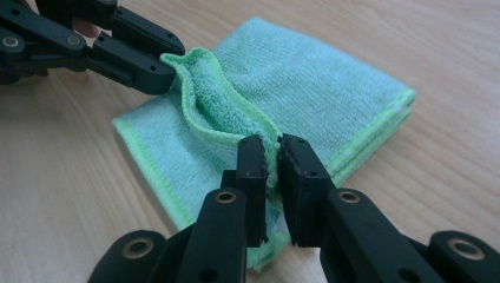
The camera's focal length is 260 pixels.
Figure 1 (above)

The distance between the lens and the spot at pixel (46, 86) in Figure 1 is 19.9 centimeters.
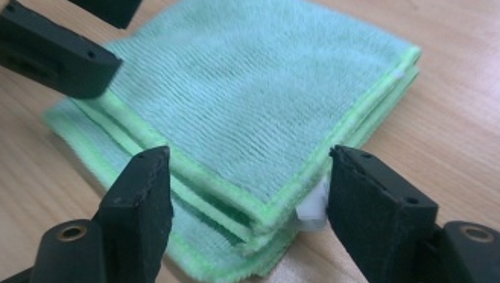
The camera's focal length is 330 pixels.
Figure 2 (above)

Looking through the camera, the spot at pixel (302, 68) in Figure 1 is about 12.2 centimeters away.
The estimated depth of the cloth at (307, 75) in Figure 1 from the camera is 11.9 centimeters.
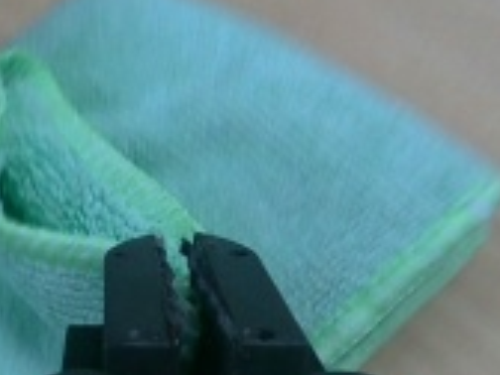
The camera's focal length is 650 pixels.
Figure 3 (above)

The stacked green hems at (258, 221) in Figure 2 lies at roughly 10.5 centimeters from the camera.
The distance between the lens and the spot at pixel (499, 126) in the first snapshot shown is 14.5 centimeters.
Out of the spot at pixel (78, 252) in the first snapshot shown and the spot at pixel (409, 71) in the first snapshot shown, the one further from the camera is the spot at pixel (409, 71) in the first snapshot shown.
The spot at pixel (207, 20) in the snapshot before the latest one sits 16.3 centimeters from the camera.
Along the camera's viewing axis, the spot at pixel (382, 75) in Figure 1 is 11.1 centimeters out.
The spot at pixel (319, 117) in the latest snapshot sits 13.5 centimeters from the camera.
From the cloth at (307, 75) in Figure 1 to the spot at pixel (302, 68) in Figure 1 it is 0.6 centimeters.
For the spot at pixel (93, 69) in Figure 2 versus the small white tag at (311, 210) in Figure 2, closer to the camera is the small white tag at (311, 210) in Figure 2.
